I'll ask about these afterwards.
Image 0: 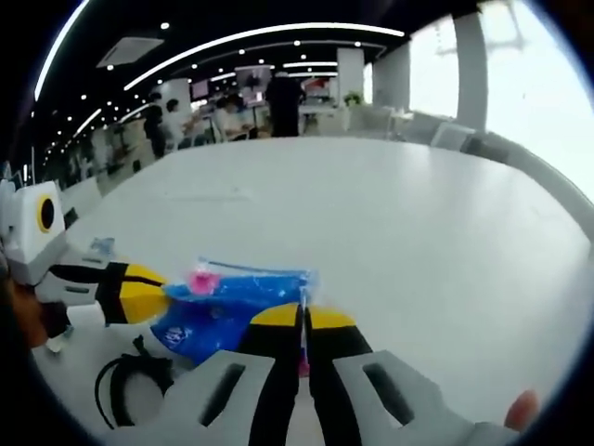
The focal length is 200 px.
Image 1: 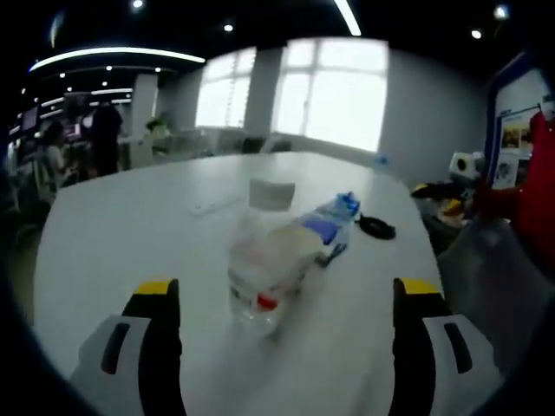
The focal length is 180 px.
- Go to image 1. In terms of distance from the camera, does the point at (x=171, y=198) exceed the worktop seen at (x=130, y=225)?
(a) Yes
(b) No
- a
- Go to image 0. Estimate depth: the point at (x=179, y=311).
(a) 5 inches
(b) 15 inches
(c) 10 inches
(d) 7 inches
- a
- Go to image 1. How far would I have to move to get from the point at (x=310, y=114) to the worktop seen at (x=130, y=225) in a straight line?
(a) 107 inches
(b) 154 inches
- a
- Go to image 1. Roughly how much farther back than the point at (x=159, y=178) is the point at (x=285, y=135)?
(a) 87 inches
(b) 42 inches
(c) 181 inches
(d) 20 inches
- a
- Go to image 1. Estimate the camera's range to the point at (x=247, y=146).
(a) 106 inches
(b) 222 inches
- a
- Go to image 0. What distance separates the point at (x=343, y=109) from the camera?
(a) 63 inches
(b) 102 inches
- b
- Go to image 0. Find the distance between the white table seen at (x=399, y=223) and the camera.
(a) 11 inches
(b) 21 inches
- a
